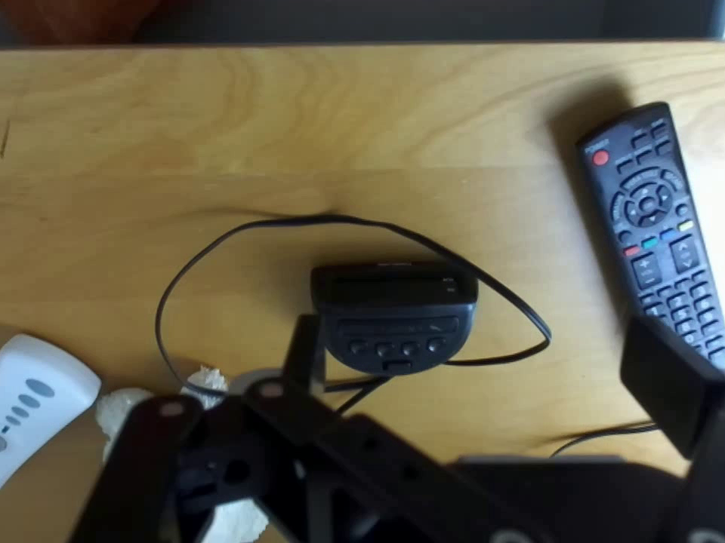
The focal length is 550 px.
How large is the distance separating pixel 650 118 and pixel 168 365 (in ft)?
1.033

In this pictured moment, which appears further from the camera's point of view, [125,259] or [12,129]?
[125,259]

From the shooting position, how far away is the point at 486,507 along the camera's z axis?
74 millimetres

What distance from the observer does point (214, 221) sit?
32.1cm

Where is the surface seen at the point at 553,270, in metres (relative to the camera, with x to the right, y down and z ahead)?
(0.120, -0.001, 0.349)

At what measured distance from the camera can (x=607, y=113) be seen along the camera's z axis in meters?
0.305

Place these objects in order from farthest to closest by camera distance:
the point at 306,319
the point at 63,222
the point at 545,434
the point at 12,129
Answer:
the point at 545,434 > the point at 63,222 > the point at 12,129 > the point at 306,319

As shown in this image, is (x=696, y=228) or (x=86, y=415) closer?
(x=696, y=228)

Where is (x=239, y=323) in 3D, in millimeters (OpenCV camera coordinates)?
(-78, 33, 352)

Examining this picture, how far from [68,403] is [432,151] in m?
0.266

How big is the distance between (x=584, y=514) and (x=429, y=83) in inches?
9.82

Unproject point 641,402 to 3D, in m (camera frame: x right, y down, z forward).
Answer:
(0.076, 0.036, 0.150)

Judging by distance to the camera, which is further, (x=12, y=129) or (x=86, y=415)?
(x=86, y=415)

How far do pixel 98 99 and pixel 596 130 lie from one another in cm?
25.7

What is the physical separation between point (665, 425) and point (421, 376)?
247 mm

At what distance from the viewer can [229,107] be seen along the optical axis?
29.2cm

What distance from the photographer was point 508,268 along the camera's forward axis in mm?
346

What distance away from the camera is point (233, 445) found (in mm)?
111

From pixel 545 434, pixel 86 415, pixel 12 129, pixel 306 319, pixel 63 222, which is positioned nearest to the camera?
pixel 306 319

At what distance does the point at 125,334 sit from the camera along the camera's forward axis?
351 millimetres

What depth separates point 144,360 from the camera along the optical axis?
1.181ft

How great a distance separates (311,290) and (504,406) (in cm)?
17.1

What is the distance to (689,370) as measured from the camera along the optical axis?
0.417 feet
